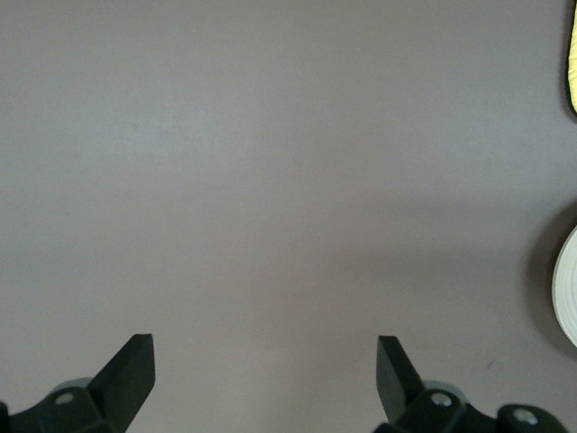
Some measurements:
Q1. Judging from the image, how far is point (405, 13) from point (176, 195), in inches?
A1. approx. 18 inches

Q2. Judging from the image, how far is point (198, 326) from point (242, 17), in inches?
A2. approx. 20 inches

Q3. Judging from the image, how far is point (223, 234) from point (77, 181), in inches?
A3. approx. 10 inches

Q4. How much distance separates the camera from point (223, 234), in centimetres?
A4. approx. 62 centimetres

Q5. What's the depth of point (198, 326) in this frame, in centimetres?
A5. approx. 64 centimetres

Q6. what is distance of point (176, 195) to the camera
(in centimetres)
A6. approx. 61 centimetres

